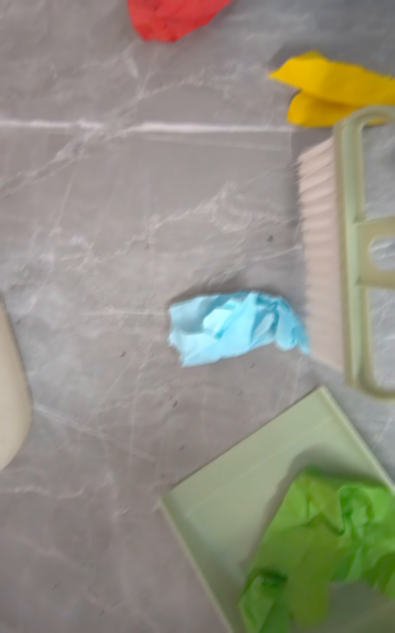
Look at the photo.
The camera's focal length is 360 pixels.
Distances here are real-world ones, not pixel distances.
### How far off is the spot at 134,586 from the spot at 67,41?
15.0 inches

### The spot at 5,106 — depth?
10.1 inches

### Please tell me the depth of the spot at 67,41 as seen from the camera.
8.9 inches

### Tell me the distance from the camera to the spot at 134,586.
11.8 inches

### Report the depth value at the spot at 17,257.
11.0 inches

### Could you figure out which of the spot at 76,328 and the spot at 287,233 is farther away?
the spot at 76,328

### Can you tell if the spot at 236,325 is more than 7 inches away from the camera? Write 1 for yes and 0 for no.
1

